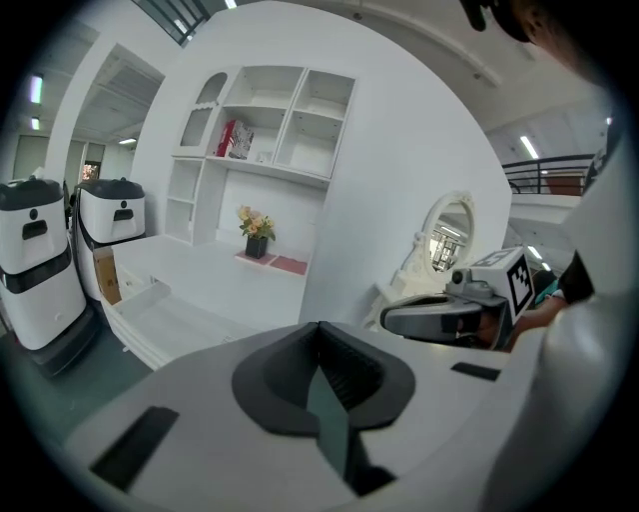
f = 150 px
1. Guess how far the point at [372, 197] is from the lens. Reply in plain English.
Roughly 90.3 cm from the viewpoint.
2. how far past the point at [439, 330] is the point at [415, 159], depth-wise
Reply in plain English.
Around 72.0 cm, I think.
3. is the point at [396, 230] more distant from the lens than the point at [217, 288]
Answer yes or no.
yes
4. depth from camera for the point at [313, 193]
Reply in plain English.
The depth is 90.5 cm.
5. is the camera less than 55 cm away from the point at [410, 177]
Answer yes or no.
no
